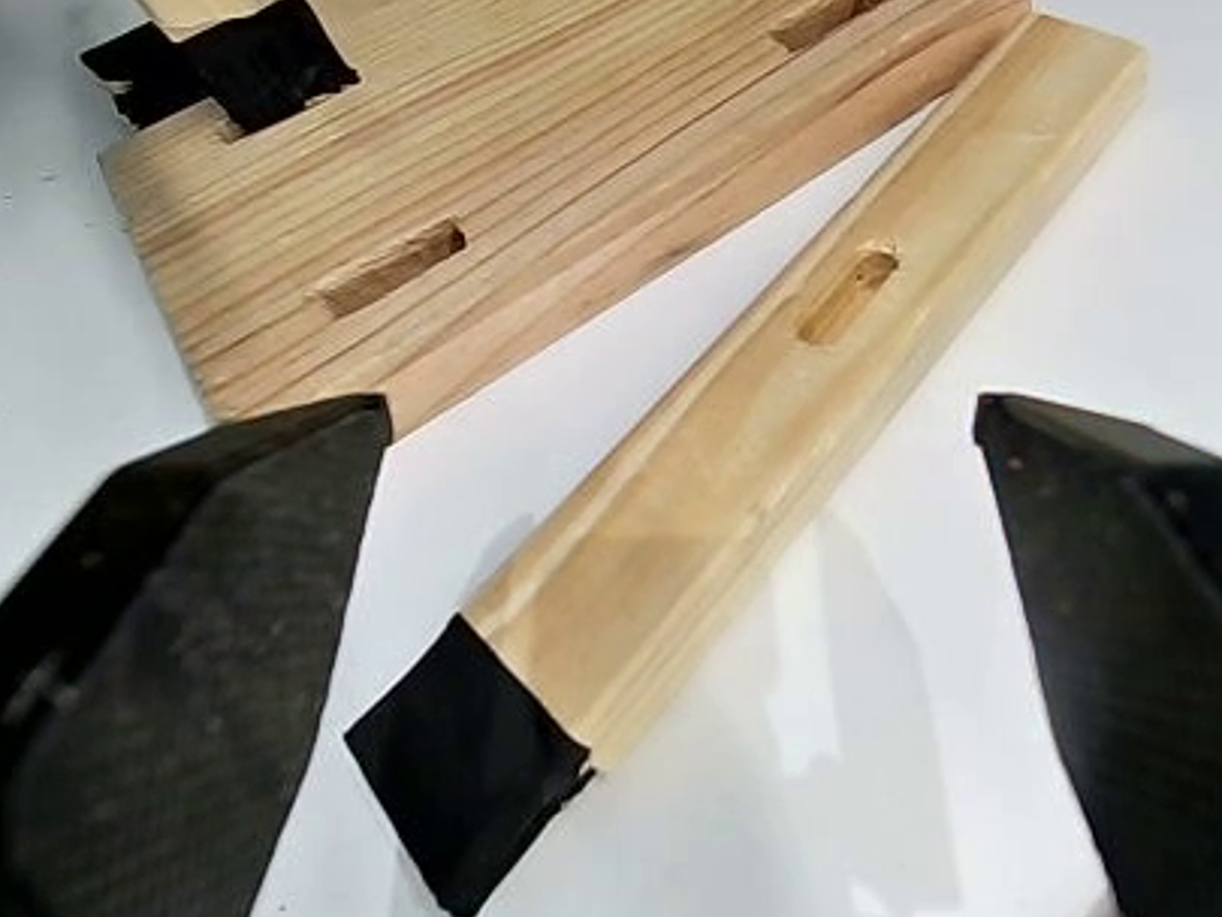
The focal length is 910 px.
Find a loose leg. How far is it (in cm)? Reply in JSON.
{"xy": [798, 399], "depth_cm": 17.6}
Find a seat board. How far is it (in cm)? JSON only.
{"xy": [583, 98], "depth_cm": 23.5}
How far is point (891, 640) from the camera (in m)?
0.16
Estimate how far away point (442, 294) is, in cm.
20.3
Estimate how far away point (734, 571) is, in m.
0.16
